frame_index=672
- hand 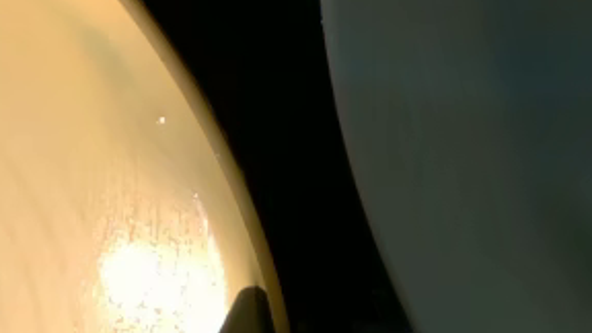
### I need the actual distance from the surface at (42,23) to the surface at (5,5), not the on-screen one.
roughly 0.3 inches

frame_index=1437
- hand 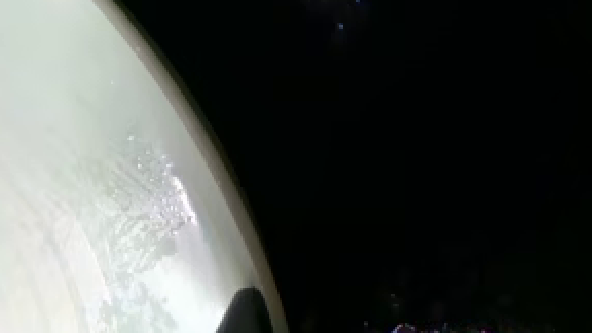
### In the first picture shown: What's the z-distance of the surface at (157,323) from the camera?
roughly 4.3 inches

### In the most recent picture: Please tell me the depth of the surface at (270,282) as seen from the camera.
roughly 4.1 inches

